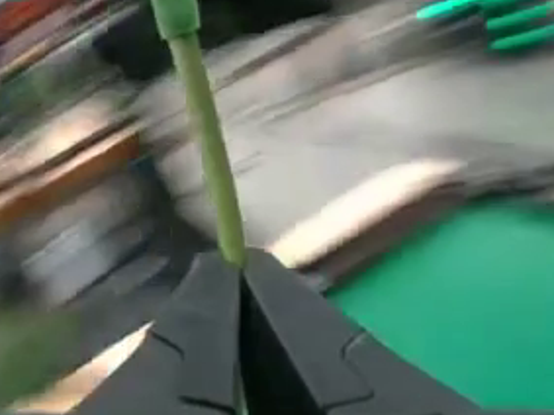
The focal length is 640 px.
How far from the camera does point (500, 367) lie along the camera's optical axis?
2.125 feet

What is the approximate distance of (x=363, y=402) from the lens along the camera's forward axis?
0.207ft

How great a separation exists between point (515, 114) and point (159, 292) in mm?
2055

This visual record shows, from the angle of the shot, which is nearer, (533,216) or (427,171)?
(533,216)

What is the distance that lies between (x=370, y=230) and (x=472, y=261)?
17.1 centimetres

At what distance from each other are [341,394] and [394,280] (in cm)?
78.3

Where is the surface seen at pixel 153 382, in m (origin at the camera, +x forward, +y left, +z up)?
(0.063, 0.013, -0.018)

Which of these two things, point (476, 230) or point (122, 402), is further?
point (476, 230)

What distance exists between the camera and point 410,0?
182.23 inches

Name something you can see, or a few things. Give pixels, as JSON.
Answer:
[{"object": "green stem", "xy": [184, 4]}]

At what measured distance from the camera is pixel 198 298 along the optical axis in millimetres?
85

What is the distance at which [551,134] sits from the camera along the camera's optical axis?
3.109 m

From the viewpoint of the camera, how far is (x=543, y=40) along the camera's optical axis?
4155 mm

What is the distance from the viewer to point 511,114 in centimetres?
345.9

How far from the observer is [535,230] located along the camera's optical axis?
2.688ft

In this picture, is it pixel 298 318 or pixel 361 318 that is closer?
pixel 298 318

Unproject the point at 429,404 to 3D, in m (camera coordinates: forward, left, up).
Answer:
(0.063, -0.014, -0.018)
